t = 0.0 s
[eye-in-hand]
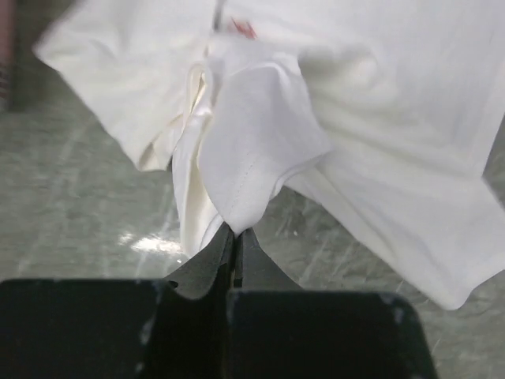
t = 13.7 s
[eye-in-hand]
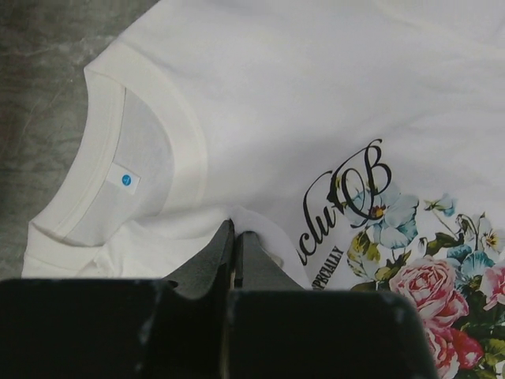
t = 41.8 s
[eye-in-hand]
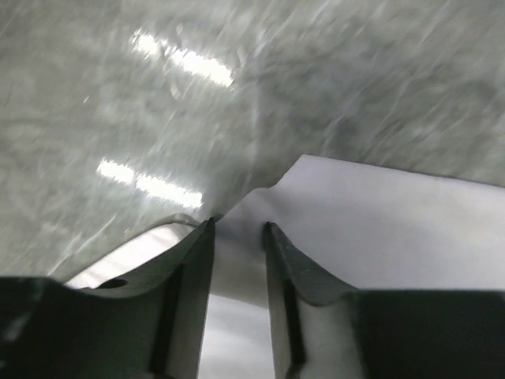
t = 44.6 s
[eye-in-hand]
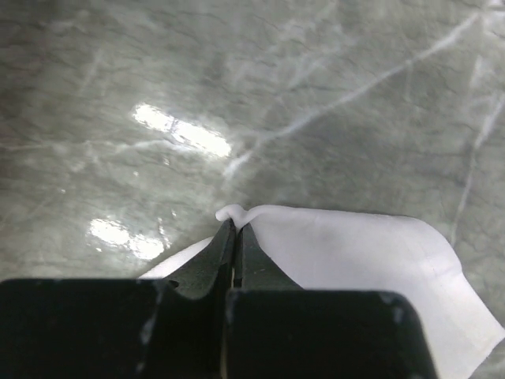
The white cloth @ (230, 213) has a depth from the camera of 17.6 centimetres.
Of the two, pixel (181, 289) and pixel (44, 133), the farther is pixel (44, 133).
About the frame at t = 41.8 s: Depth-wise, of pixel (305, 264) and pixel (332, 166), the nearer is pixel (305, 264).
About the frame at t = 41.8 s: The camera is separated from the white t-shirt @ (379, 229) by 14.8 centimetres.
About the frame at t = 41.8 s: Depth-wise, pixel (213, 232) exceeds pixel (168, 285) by 6.9 centimetres.
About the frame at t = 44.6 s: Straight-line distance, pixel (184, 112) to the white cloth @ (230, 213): 6.2 centimetres.
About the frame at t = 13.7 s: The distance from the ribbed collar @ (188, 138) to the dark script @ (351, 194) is 13.9 centimetres.
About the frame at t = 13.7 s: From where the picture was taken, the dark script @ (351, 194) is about 25.3 centimetres away.
